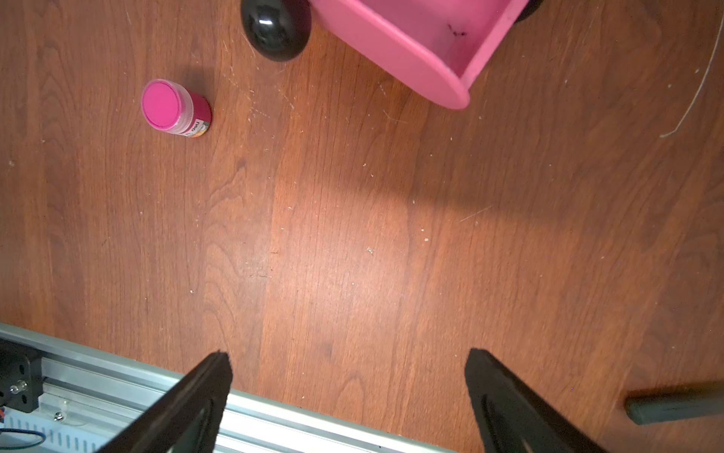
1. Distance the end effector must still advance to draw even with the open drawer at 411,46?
Around 4.2 cm
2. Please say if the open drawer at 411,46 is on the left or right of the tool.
Right
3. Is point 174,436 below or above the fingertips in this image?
Below
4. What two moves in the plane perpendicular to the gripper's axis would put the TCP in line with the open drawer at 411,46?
Right 2.0 cm and up 9.9 cm
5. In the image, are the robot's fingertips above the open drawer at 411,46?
No
